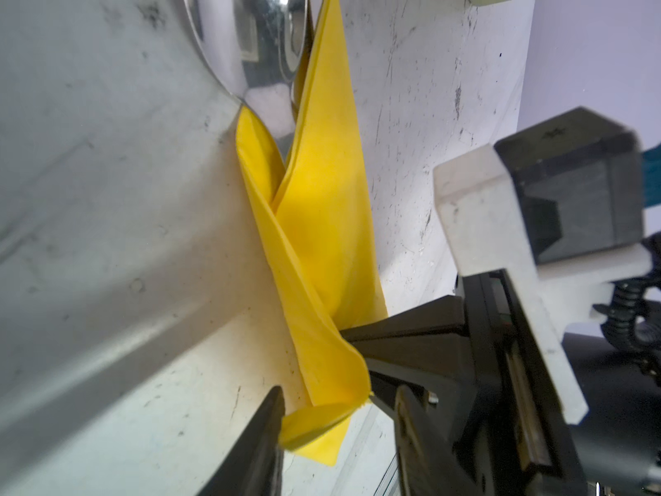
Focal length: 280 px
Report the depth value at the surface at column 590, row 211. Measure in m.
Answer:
0.065 m.
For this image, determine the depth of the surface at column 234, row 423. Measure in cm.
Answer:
12.8 cm.
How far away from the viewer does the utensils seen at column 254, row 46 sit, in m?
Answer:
0.091 m.
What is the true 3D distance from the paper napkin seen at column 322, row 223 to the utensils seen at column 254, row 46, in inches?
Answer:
2.6 in.
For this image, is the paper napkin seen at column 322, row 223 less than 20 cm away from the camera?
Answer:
Yes.
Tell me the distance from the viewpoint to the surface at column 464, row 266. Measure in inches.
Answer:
3.3 in.
